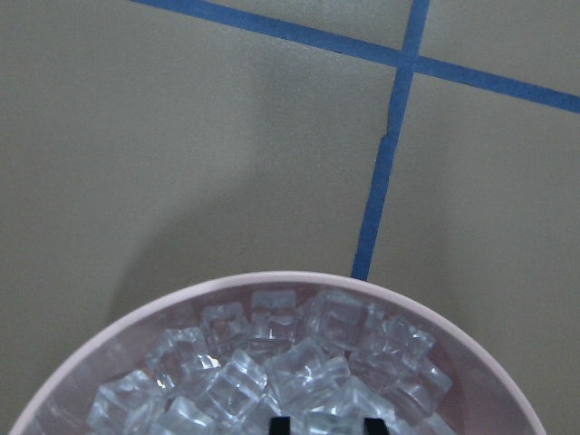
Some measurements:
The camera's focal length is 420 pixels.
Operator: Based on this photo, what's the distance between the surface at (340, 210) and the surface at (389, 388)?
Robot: around 97 mm
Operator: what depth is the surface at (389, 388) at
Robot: around 186 mm
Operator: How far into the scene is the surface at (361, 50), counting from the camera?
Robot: around 240 mm
